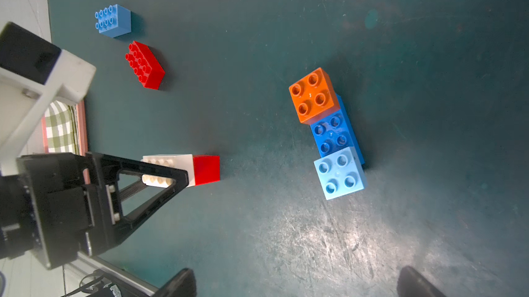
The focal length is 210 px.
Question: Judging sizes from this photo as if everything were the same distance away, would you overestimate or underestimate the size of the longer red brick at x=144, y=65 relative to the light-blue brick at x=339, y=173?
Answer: Underestimate.

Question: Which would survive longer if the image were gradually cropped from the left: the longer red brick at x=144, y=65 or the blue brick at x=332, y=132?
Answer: The blue brick.

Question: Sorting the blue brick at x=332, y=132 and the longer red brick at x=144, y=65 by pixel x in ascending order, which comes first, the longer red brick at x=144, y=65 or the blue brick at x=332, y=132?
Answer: The longer red brick.

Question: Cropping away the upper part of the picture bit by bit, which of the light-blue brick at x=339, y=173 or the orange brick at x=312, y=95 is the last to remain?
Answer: The light-blue brick.

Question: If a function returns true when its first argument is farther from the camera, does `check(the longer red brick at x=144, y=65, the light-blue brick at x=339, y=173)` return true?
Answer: Yes.

